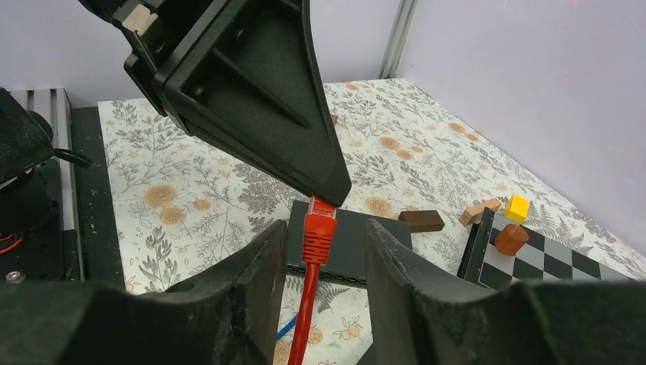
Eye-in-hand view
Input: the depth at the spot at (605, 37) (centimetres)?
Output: That's 50.7cm.
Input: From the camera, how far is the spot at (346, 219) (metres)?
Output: It's about 0.429m away.
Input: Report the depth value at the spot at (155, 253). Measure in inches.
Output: The camera is 14.6in from the spot at (155, 253).
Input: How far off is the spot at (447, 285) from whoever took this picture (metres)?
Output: 0.074m, roughly.
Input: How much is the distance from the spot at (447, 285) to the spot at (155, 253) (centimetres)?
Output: Close to 37.2cm.
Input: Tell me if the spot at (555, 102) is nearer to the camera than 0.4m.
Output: No.
